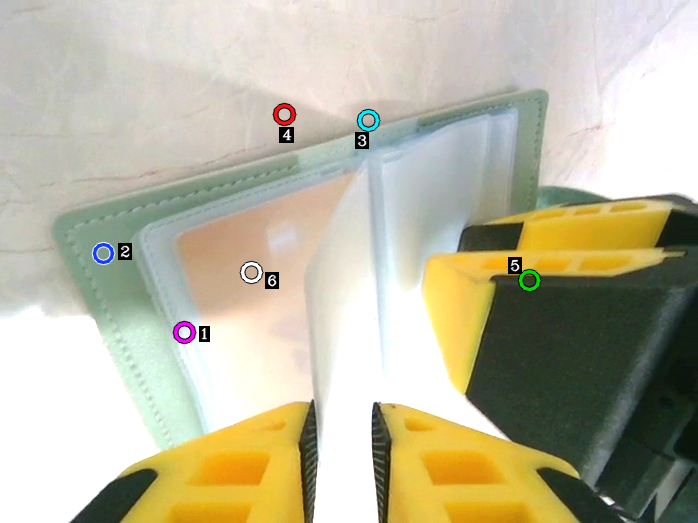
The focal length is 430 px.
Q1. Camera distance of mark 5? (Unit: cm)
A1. 9.6

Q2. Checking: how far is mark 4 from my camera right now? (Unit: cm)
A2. 10.9

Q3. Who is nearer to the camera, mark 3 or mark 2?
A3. mark 2

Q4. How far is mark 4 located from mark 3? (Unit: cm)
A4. 2.7

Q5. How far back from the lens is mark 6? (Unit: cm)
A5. 11.5

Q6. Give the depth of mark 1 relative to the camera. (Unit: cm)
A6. 11.0

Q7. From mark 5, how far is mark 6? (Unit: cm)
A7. 6.9

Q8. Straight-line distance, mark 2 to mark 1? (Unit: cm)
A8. 2.9

